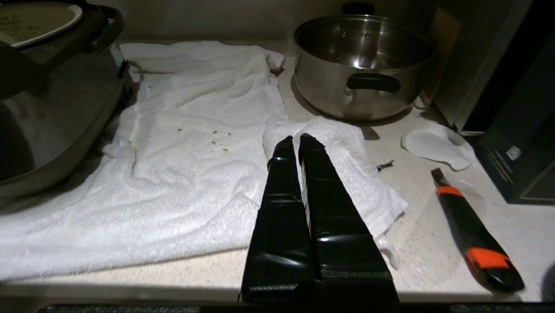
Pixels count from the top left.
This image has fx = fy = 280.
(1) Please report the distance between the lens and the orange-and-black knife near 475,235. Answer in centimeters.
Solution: It's roughly 33 cm from the lens.
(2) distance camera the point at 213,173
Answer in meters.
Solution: Somewhere near 0.41 m.
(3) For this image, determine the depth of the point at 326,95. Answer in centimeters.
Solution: About 48 cm.
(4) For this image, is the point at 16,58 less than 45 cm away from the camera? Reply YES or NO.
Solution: YES.
